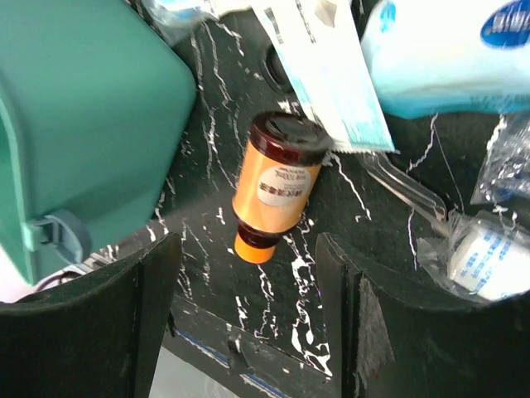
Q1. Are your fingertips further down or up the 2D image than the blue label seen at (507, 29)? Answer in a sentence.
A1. In the 2D image, the fingertips appear further down.

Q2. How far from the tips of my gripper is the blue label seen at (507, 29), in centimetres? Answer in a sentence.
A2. From the end effector fingertips to the blue label seen at (507, 29) it is 11.9 cm.

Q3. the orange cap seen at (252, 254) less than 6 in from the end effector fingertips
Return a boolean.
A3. true

